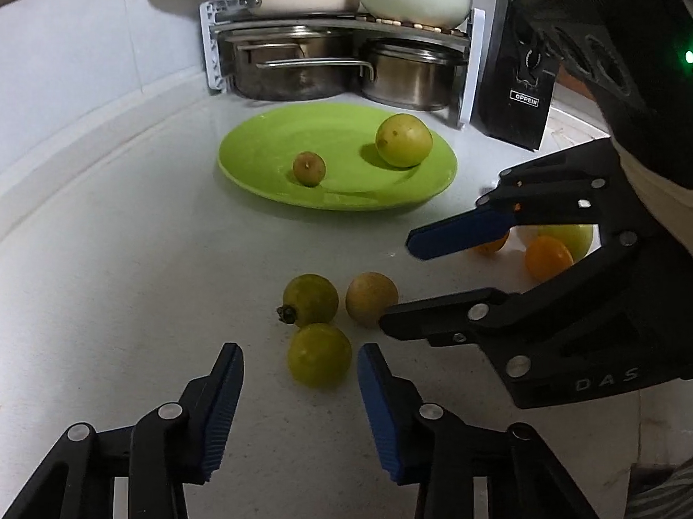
<question>In the OpenGL convention, where the camera looks down the negative z axis, which object has the more negative z value, the green fruit seen at <319, 354> or the large yellow-green fruit seen at <403, 140>?
Options: the large yellow-green fruit | the green fruit</question>
<answer>the large yellow-green fruit</answer>
<question>Would the small brownish fruit seen at <308, 168> take up more of the picture if it were relocated to the green fruit seen at <319, 354>'s position?
Options: no | yes</question>
<answer>yes</answer>
